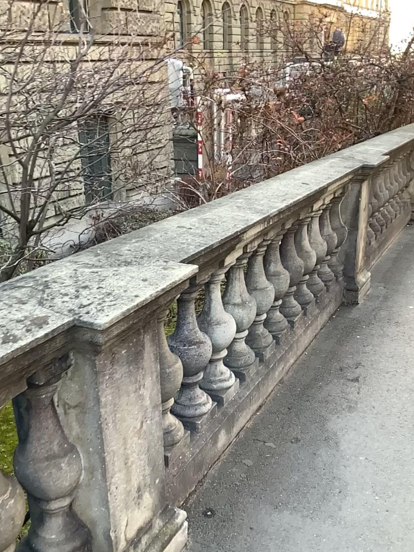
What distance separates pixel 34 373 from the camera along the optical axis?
155cm

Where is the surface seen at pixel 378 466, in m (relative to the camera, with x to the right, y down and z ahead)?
(0.74, 0.82, 2.65)

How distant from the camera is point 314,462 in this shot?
2668 mm

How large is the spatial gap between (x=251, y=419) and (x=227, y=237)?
3.54 ft

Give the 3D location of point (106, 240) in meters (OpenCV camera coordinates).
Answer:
(-0.35, -0.12, 2.12)

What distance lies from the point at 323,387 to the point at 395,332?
97cm

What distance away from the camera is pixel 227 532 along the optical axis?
224 centimetres

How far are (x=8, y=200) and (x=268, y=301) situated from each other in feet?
4.99

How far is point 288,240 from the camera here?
342 centimetres

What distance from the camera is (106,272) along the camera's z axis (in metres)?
1.76

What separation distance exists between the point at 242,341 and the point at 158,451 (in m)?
1.01

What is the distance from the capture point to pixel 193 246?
2.07m

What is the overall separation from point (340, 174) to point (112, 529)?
267 centimetres

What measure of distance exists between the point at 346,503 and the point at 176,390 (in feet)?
2.64

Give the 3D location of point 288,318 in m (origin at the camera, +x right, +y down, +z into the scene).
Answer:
(0.47, 0.25, 3.54)

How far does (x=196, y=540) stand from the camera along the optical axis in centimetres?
221

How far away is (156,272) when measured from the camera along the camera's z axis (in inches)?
70.0

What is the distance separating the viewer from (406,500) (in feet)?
7.99

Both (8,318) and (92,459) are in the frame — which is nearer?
(8,318)
